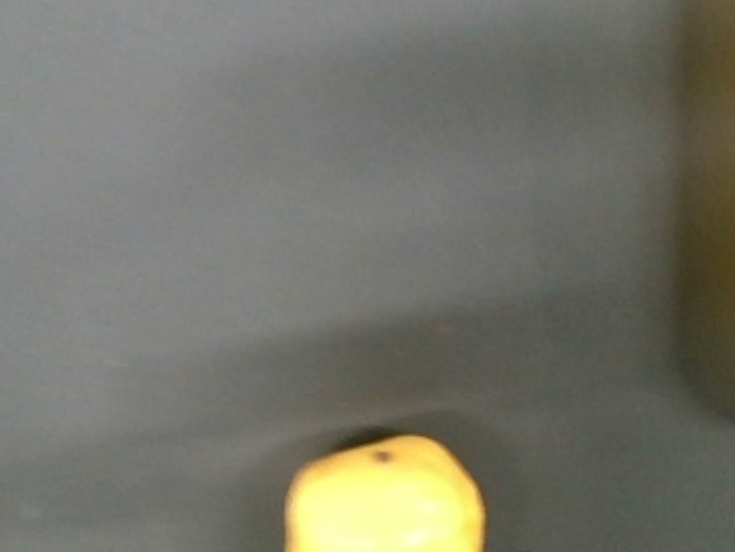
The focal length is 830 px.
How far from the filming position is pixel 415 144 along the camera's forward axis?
0.770 feet

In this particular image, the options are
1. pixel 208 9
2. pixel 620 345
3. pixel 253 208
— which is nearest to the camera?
pixel 208 9

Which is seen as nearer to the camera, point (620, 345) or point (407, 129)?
point (407, 129)

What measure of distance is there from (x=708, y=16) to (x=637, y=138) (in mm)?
36

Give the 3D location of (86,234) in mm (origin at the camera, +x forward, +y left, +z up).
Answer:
(237, 82, 12)

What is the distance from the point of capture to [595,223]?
0.812ft

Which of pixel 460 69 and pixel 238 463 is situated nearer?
pixel 460 69

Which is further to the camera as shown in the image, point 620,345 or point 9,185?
point 620,345

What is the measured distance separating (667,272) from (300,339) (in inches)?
4.44

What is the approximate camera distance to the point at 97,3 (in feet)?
0.700

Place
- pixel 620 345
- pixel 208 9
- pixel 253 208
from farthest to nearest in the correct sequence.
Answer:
pixel 620 345, pixel 253 208, pixel 208 9

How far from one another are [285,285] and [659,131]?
11.5 cm

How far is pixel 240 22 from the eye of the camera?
218mm

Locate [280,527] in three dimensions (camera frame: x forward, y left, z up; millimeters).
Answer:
(282, 30, -87)

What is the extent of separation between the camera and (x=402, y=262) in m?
0.248

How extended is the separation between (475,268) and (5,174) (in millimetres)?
139

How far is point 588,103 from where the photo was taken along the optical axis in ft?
0.768

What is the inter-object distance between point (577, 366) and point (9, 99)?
0.612ft

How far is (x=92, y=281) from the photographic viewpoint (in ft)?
0.796

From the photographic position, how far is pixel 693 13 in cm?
22.7

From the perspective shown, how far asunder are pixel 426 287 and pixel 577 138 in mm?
61

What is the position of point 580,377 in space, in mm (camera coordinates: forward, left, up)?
(268, -67, -32)

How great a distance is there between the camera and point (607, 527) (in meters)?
0.291
